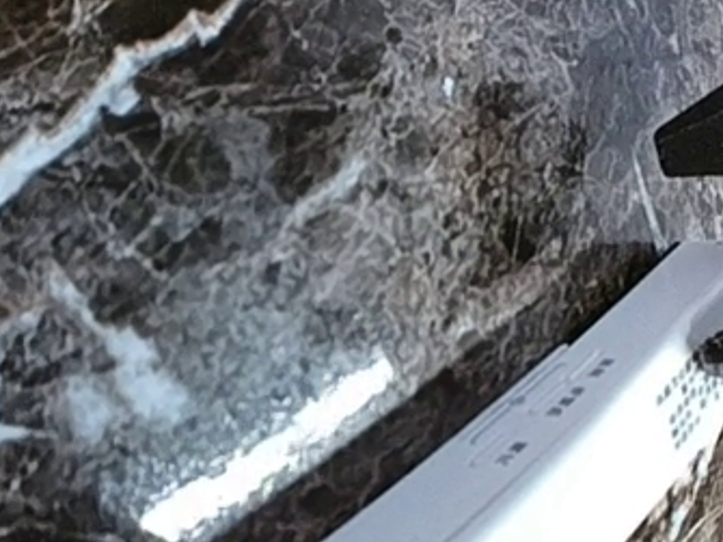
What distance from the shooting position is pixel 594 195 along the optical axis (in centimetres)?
15.7

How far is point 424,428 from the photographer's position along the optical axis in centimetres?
12.7

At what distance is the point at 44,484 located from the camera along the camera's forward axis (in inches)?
3.49

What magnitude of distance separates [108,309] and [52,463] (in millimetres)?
22

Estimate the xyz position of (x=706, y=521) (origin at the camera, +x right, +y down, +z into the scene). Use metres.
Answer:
(0.103, 0.070, 0.193)

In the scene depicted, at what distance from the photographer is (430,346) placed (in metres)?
0.13

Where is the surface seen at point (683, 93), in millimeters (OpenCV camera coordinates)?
(87, -48, 184)

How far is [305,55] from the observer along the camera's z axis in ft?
0.37

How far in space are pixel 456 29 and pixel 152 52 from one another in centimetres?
6.0

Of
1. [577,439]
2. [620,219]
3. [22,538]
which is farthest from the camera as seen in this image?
[620,219]

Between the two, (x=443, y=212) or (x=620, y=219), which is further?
(x=620, y=219)

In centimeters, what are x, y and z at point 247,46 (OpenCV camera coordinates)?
(-1.7, -3.4, 10.8)

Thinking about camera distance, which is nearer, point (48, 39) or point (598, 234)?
point (48, 39)

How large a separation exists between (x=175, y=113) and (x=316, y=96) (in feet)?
0.08

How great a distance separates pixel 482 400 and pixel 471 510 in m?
0.03

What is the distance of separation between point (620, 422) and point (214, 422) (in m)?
0.07

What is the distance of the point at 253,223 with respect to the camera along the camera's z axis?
0.355 ft

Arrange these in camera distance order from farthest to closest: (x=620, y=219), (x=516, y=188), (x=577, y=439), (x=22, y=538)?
(x=620, y=219)
(x=516, y=188)
(x=577, y=439)
(x=22, y=538)

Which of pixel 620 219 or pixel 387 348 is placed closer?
pixel 387 348

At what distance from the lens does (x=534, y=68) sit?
0.15 metres

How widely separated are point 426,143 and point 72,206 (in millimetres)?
63

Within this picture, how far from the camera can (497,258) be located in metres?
0.14

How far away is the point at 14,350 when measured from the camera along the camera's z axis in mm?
87
